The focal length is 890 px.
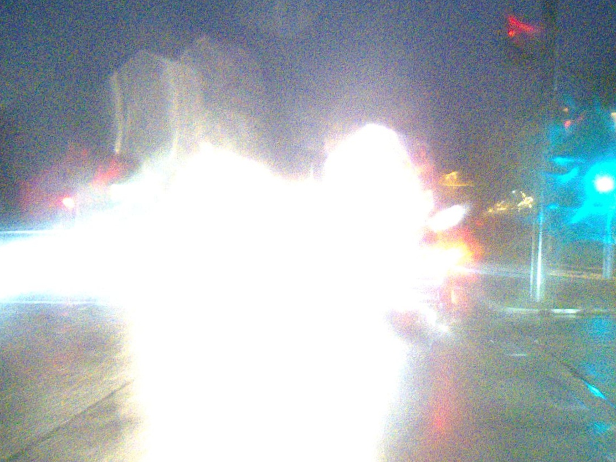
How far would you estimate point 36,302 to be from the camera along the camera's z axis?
53.1ft

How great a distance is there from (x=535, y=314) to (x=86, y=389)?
9.03m

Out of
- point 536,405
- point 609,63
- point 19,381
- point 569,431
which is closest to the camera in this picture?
point 569,431

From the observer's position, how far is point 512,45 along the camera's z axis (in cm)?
2156

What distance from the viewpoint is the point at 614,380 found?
8.46m

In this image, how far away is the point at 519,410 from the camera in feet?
23.5

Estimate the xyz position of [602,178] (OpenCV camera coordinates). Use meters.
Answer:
(8.10, -1.37, 23.96)

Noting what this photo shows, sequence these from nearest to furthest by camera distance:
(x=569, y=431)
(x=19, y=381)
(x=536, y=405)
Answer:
(x=569, y=431) < (x=536, y=405) < (x=19, y=381)

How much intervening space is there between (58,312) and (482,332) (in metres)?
6.75

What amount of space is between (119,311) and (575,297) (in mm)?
8606

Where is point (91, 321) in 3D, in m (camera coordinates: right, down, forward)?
(-3.14, 1.26, 13.49)

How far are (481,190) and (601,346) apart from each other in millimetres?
55158

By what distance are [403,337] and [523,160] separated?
5.89m

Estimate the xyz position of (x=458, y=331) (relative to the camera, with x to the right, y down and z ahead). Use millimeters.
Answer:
(2049, 1314, 12094)

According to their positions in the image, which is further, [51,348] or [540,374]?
[51,348]

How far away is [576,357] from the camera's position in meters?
9.74

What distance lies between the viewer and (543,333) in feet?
39.3

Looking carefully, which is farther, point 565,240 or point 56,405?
point 565,240

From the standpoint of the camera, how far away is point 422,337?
1202cm

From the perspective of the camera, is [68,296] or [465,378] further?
[68,296]

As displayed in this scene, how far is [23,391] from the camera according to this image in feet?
26.5

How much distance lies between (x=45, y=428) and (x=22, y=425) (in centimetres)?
19

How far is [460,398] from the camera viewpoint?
7.63 m
